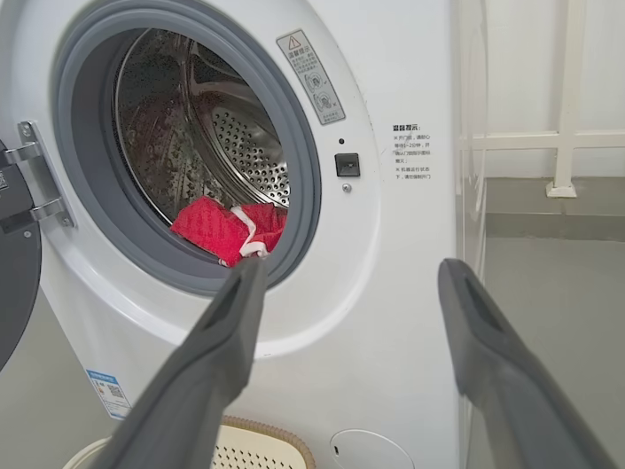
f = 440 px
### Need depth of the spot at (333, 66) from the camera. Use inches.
13.1 in from the camera.

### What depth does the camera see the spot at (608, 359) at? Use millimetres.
Around 684 mm.

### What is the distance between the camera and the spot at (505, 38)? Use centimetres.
91.7 cm from the camera.

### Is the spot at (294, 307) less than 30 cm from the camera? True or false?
False.

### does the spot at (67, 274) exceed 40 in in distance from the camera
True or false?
False.

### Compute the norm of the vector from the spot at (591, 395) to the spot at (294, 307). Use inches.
It's about 19.1 in.

